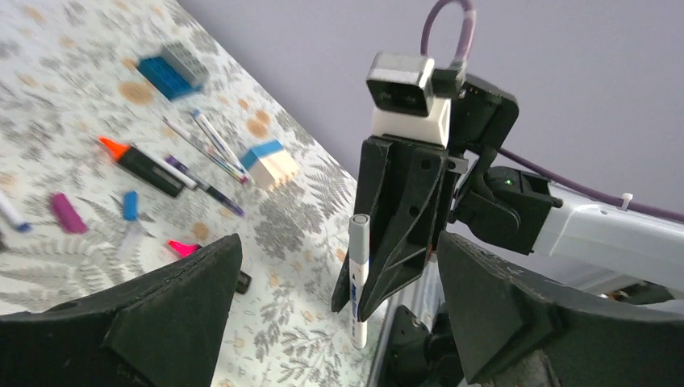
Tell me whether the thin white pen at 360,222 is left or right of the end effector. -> right
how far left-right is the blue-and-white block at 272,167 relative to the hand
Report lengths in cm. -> 10.1 cm to the left
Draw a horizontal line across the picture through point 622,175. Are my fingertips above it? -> no
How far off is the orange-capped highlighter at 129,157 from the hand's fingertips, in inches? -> 12.9 in
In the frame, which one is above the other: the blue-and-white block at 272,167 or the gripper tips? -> the blue-and-white block at 272,167
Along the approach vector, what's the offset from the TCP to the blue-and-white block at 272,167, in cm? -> 27.3 cm
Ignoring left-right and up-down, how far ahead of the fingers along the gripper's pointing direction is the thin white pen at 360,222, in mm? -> 40 mm
